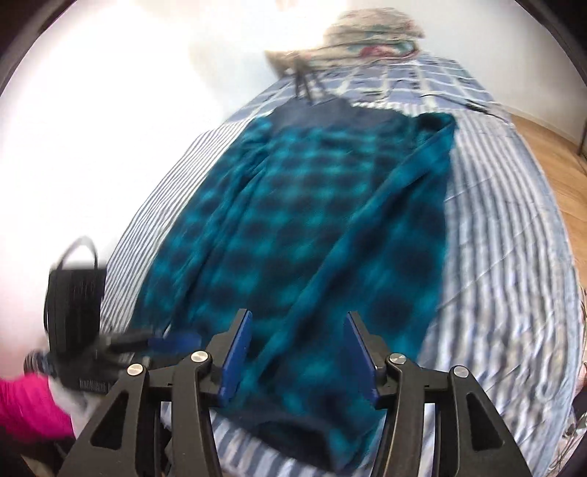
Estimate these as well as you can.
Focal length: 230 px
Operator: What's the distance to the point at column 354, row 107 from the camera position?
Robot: 437 mm
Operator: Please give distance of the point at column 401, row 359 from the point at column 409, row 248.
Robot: 163 mm
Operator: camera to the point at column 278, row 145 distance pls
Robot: 431 mm
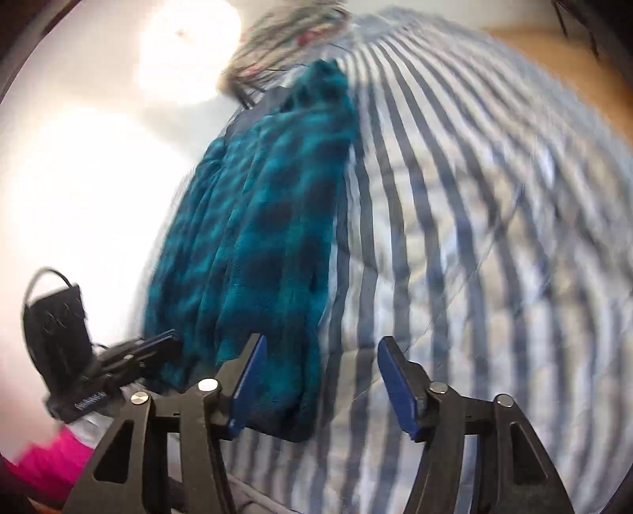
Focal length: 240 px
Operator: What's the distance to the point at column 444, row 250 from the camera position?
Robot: 126 mm
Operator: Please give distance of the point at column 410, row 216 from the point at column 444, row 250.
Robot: 35 mm
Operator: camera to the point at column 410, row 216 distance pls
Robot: 149 mm
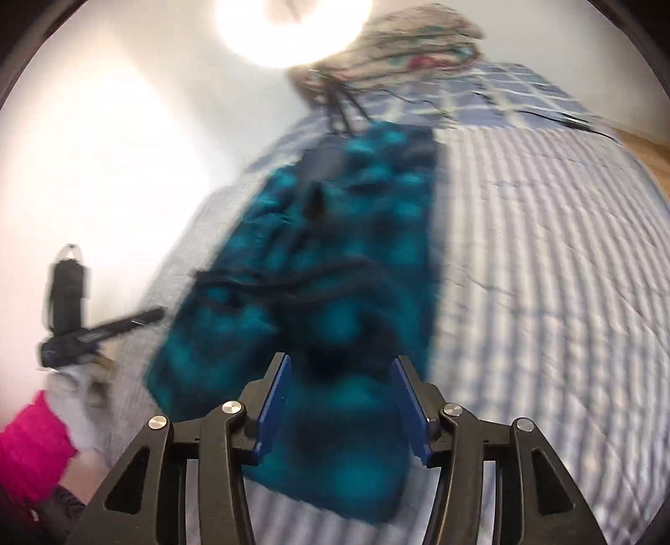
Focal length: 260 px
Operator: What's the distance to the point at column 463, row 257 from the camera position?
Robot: 213 mm
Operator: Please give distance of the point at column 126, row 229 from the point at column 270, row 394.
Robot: 598 mm
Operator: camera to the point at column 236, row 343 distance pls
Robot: 191 mm
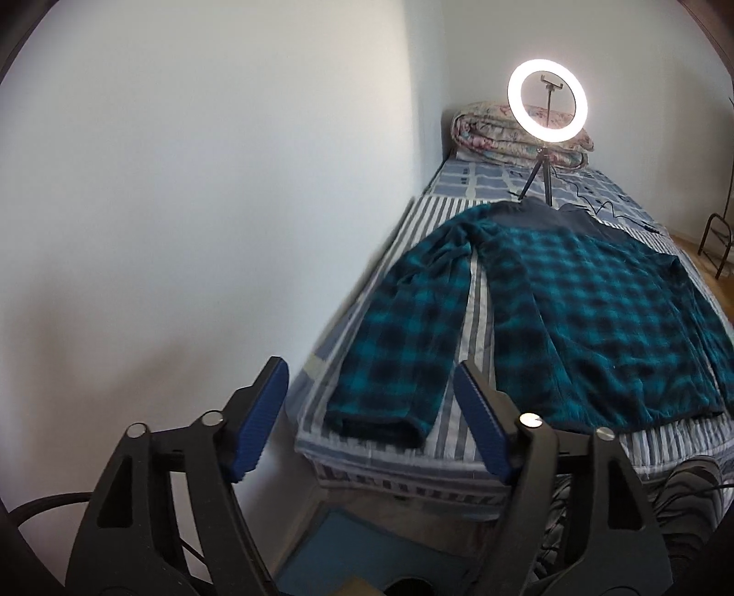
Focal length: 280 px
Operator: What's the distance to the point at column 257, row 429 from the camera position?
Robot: 80 mm
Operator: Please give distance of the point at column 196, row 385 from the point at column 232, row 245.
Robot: 130 mm
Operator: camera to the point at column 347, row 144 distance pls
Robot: 390 mm
